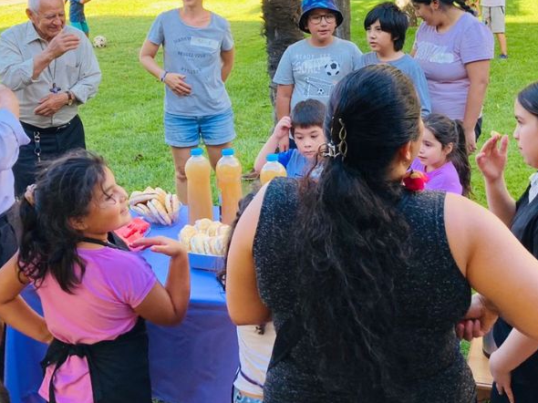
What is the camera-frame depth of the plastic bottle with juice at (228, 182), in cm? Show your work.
Edge pixels: (226, 148), (229, 225)
Real span across the line of sight ≈ 36.4 cm
Apparent span = sqrt((229 - 226)^2 + (225 - 148)^2) = 77 px
Focal length ≈ 720 px
Depth = focal length * real span / apparent span = 720 * 36.4 / 77 = 340.4 cm
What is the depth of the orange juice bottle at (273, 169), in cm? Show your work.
Edge pixels: (259, 180), (285, 168)
Real span across the line of sight ≈ 13.1 cm
Apparent span = sqrt((285 - 259)^2 + (180 - 168)^2) = 29 px
Depth = focal length * real span / apparent span = 720 * 13.1 / 29 = 325.2 cm
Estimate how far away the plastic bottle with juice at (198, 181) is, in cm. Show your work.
Edge pixels: (196, 148), (200, 220)
Real span across the line of sight ≈ 34.4 cm
Apparent span = sqrt((200 - 196)^2 + (220 - 148)^2) = 72 px
Depth = focal length * real span / apparent span = 720 * 34.4 / 72 = 344.0 cm
